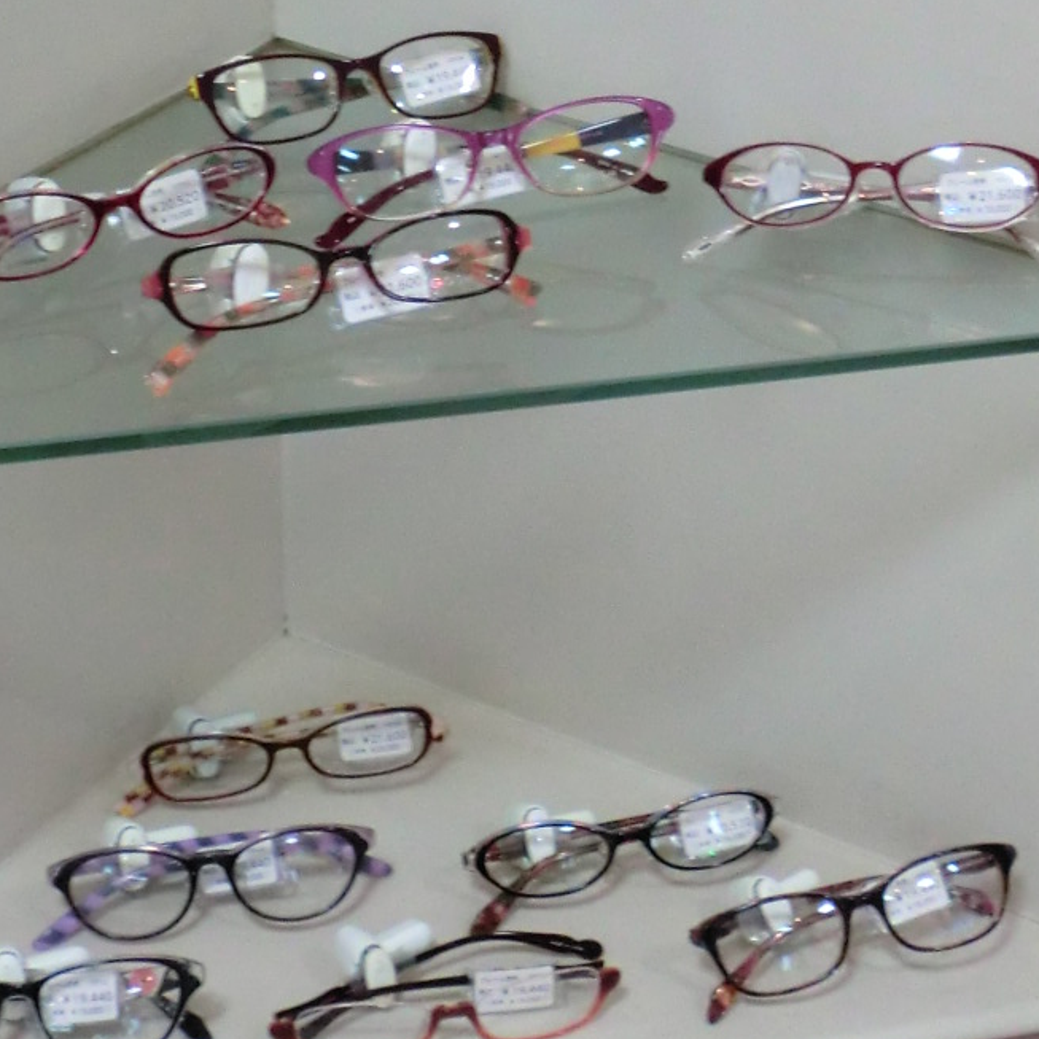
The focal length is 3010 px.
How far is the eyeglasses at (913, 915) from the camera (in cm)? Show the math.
Endpoints: (694, 943), (1014, 852)
Actual span ≈ 13.6 cm
Span in pixels = √((1014 - 694)² + (943 - 852)²) = 333 px
Distance = focal length · actual span / span in pixels = 3010 · 13.6 / 333 = 122.9 cm
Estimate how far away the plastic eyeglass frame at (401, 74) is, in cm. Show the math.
Endpoints: (197, 99), (502, 56)
Actual span ≈ 12.3 cm
Span in pixels = √((502 - 197)² + (99 - 56)²) = 308 px
Distance = focal length · actual span / span in pixels = 3010 · 12.3 / 308 = 120.2 cm
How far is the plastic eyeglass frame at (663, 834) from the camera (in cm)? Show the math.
Endpoints: (485, 880), (774, 807)
Actual span ≈ 12.5 cm
Span in pixels = √((774 - 485)² + (880 - 807)²) = 298 px
Distance = focal length · actual span / span in pixels = 3010 · 12.5 / 298 = 126.3 cm
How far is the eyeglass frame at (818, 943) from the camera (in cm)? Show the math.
Endpoints: (693, 941), (1015, 849)
Actual span ≈ 13.7 cm
Span in pixels = √((1015 - 693)² + (941 - 849)²) = 335 px
Distance = focal length · actual span / span in pixels = 3010 · 13.7 / 335 = 123.1 cm
